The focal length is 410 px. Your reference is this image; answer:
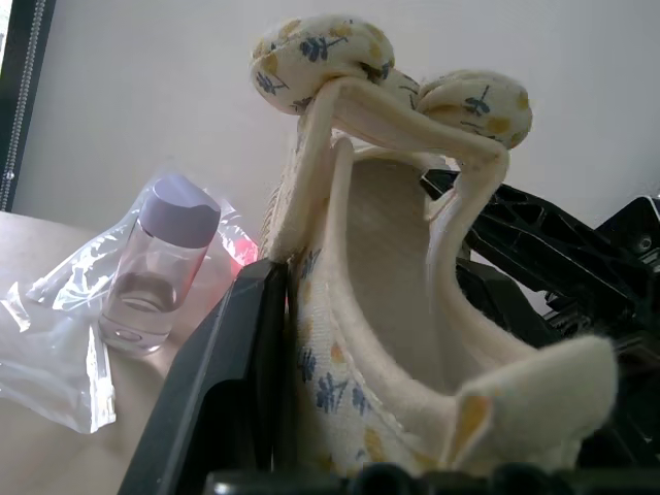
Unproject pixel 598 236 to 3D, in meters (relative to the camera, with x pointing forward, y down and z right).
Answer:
(0.117, -0.004, 0.078)

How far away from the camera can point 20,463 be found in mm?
225

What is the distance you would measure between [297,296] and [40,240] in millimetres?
392

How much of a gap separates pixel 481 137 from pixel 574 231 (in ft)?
0.176

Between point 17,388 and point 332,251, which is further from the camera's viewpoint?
point 17,388

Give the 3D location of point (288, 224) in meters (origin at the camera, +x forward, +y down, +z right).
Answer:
(0.086, -0.005, -0.009)

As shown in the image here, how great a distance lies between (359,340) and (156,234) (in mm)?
254

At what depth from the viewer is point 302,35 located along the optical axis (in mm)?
80

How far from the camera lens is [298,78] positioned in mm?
84

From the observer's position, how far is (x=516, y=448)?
63 millimetres

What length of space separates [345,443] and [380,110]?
0.207ft

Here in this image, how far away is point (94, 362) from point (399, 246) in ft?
0.885

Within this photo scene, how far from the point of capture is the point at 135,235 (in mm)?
278

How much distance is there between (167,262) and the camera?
0.971 ft

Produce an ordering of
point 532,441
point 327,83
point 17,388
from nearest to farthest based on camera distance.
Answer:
point 532,441 → point 327,83 → point 17,388

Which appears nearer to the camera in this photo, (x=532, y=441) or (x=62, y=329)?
(x=532, y=441)

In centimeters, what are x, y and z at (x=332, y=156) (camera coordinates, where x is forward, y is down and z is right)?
(8.9, -2.0, 0.1)

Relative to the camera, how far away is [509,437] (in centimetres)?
6.2

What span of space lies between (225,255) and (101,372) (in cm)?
13.3

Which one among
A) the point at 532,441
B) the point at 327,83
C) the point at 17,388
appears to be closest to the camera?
the point at 532,441

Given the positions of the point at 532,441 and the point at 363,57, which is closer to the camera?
the point at 532,441

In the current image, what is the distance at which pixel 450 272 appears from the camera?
0.287ft

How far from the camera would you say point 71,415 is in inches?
9.75
